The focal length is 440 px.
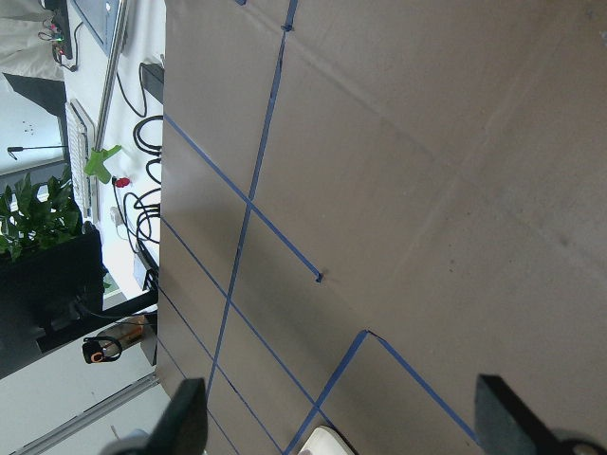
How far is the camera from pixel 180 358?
3.741 feet

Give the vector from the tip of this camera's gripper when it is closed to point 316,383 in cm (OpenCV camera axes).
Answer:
(0.5, 18.2, 51.8)

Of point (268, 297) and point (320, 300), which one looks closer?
point (320, 300)

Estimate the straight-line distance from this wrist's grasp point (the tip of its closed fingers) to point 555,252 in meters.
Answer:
0.259

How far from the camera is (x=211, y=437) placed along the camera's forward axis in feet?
3.903

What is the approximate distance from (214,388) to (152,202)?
1.473 feet

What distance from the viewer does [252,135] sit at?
572 mm

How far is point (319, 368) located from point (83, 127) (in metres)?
0.967

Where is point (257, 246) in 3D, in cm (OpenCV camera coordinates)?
(-7.2, 2.9, 66.0)

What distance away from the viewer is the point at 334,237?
0.525 meters

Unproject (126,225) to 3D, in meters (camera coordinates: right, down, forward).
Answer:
(-0.520, -0.007, 1.282)

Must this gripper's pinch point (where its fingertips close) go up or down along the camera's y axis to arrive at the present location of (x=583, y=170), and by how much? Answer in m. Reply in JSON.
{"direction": "up", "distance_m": 0.098}

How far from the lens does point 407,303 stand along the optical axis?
47.6cm

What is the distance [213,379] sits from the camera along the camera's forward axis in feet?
3.311

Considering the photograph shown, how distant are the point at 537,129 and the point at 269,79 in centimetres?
30.0

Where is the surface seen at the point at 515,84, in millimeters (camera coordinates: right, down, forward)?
(152, -104, 319)

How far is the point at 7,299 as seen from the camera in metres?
0.974

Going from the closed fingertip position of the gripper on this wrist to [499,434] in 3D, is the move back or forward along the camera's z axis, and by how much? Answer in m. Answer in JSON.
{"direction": "back", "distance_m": 0.034}

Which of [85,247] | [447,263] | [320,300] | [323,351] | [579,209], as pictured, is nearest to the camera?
[579,209]

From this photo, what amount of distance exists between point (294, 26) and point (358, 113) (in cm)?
11.7

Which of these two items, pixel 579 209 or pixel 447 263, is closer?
pixel 579 209

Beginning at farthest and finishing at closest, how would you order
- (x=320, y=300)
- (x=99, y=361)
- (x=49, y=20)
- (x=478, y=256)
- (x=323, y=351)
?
(x=99, y=361)
(x=49, y=20)
(x=323, y=351)
(x=320, y=300)
(x=478, y=256)

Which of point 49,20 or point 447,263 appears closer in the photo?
point 447,263

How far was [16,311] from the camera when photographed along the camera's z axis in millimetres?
1023

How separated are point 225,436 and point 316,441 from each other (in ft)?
1.478

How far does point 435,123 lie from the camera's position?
0.377 metres

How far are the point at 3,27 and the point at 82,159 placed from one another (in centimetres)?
45.2
